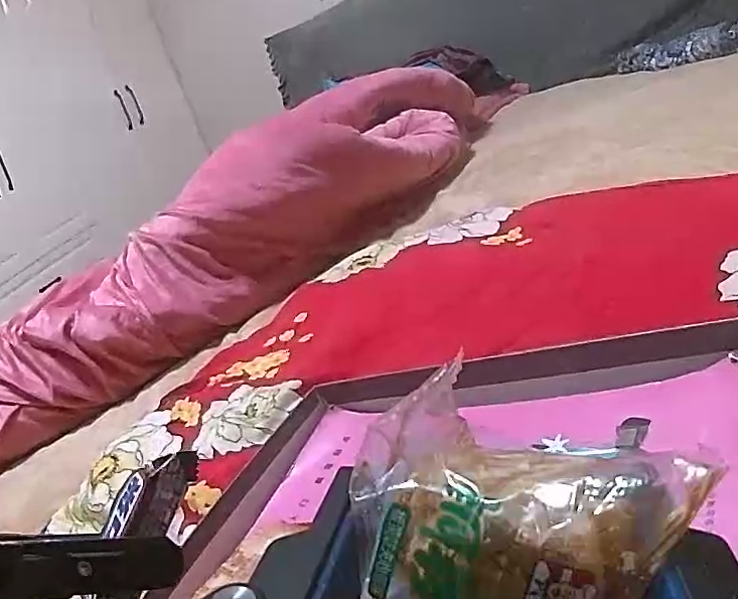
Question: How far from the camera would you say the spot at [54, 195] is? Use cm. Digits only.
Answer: 241.6

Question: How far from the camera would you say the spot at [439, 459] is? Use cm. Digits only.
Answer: 10.8

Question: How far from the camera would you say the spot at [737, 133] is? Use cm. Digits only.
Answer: 67.6

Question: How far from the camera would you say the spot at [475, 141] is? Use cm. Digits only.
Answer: 146.4

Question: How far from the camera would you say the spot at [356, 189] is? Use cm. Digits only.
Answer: 94.9

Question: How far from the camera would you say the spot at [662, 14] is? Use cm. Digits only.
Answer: 163.9

